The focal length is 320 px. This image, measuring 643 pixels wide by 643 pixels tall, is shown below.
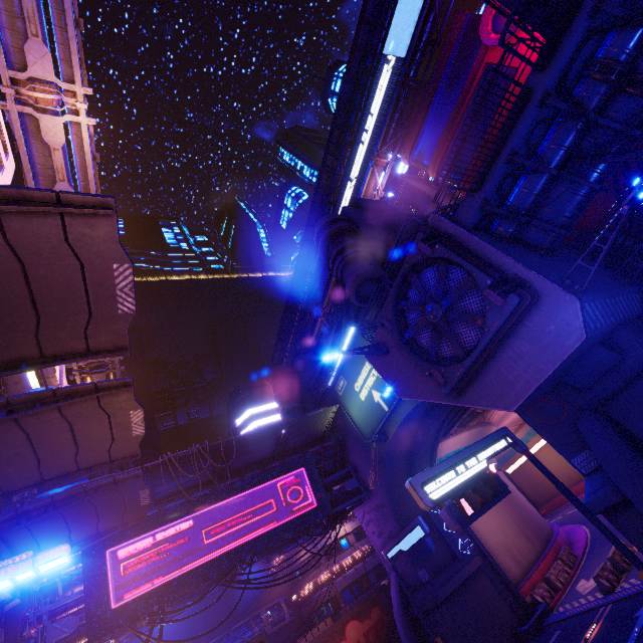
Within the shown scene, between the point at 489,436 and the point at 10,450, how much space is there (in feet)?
47.1

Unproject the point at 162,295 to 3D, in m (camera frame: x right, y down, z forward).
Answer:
(-38.51, -6.20, 77.75)

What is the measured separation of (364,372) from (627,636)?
16.2 metres

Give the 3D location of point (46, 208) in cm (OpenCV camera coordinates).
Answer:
(-466, -192, 545)

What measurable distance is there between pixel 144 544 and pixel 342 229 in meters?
22.1

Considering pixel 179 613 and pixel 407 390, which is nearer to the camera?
pixel 407 390

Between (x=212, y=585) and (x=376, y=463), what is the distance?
12.8 m

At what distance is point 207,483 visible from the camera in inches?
810

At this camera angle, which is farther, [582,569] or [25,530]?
[582,569]

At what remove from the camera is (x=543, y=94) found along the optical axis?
29.3 feet

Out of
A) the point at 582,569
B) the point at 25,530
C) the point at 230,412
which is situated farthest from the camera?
the point at 230,412

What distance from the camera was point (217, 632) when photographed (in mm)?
39062

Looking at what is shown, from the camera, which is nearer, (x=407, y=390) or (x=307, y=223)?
(x=407, y=390)

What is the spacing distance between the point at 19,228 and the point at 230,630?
41917mm

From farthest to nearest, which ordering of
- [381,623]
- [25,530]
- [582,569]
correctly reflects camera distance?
[381,623], [582,569], [25,530]

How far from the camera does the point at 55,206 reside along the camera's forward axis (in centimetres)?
553

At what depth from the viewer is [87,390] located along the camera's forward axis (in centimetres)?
840

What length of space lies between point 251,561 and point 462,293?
19.9m

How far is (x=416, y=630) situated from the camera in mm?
21234

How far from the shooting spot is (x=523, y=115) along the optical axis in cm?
935

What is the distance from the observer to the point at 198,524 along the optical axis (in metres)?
19.2

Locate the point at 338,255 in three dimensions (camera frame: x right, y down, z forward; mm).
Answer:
(1070, -4247, 20750)

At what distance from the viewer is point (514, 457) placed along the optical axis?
57.8 meters
